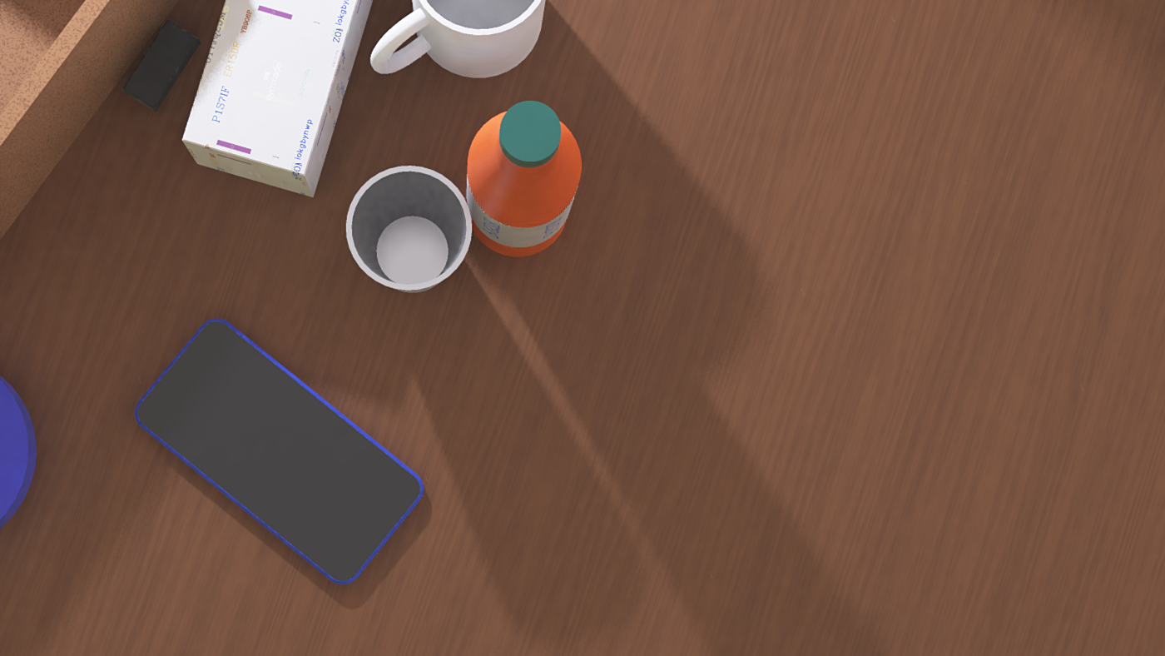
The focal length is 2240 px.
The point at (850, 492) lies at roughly 1.3 meters from the camera.
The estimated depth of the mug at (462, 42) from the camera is 1.2 meters.
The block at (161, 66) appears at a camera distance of 1.3 meters.
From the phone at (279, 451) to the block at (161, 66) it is 0.2 meters.
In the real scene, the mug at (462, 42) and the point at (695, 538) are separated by 0.3 meters, point to point.
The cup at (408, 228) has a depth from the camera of 1.3 meters.
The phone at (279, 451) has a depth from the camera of 1.3 meters.
